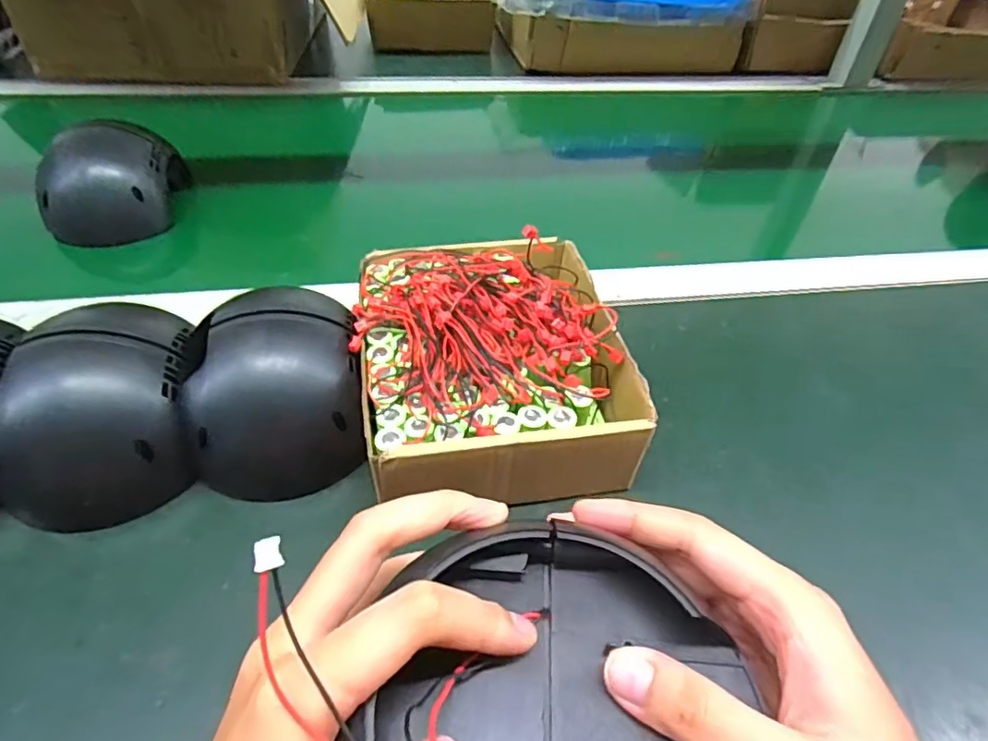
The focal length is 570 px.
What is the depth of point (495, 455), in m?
0.282
